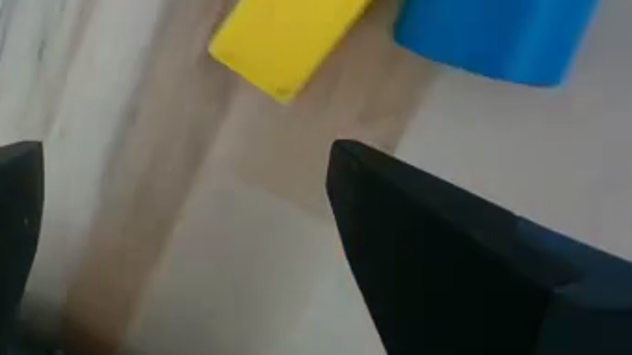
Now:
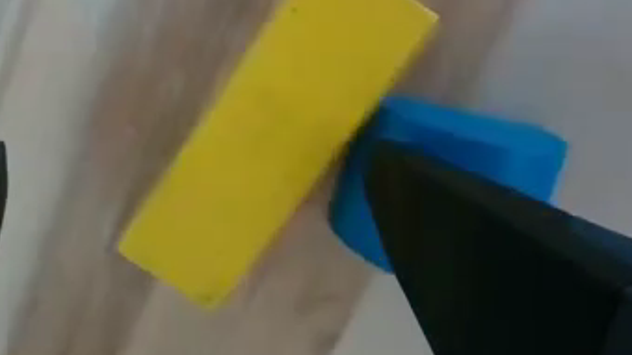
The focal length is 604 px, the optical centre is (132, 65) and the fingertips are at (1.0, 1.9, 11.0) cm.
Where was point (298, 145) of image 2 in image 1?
out of view
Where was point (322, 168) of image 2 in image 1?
out of view
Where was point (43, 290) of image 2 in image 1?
[143, 98]
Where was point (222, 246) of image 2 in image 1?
[296, 40]
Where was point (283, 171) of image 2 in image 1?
out of view
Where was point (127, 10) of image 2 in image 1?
out of view
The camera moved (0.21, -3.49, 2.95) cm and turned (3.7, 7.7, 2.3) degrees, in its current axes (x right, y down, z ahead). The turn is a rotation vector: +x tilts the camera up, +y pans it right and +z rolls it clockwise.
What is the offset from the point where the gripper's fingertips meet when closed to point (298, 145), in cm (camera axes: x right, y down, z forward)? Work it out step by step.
In image 1: out of view, so can't triangulate
Depth ≈ 11.9 cm
Right of the camera = (x - centre x) · depth / focal length = (298 - 132) · 11.9 / 604 = 3.3 cm
Down from the camera = (y - centre y) · depth / focal length = (145 - 65) · 11.9 / 604 = 1.6 cm
From the fingertips = (right, down, depth) - fingertips = (3.3, 1.6, 11.9) - (1.0, 1.9, 11.0) = (2.3, -0.3, 0.9) cm
Between the fingers? maybe
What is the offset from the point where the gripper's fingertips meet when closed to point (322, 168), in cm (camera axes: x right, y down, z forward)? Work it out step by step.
In image 1: out of view, so can't triangulate
Depth ≈ 11.9 cm
Right of the camera = (x - centre x) · depth / focal length = (322 - 132) · 11.9 / 604 = 3.7 cm
Down from the camera = (y - centre y) · depth / focal length = (168 - 65) · 11.9 / 604 = 2.0 cm
From the fingertips = (right, down, depth) - fingertips = (3.7, 2.0, 11.9) - (1.0, 1.9, 11.0) = (2.7, 0.1, 0.9) cm
Between the fingers? maybe
